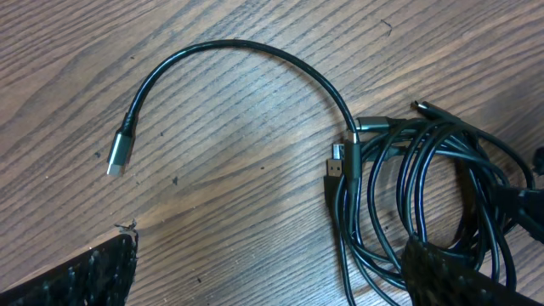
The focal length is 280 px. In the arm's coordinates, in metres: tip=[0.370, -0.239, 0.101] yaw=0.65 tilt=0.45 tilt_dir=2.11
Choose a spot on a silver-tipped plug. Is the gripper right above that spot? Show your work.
Silver-tipped plug: pixel (121, 145)
Going straight down, the gripper lands at: (263, 197)
Error right in the image ≈ -0.099 m
Error up in the image ≈ 0.037 m
Image right, in the arm's axes = (cos(yaw), sin(yaw)) = (cos(0.65), sin(0.65)) = (0.796, 0.605)
Image up, in the arm's axes = (-sin(yaw), cos(yaw)) = (-0.605, 0.796)
Move = error right × image right + error up × image up = -0.099 × (0.796, 0.605) + 0.037 × (-0.605, 0.796) = (-0.101, -0.030) m
Target = tip + move = (0.370, -0.239) + (-0.101, -0.030) = (0.269, -0.269) m
Length of the move = √((-0.101)² + (-0.030)²) = 0.105 m
Lined up (within 0.02 m)? 0.105 ≥ 0.02, so no
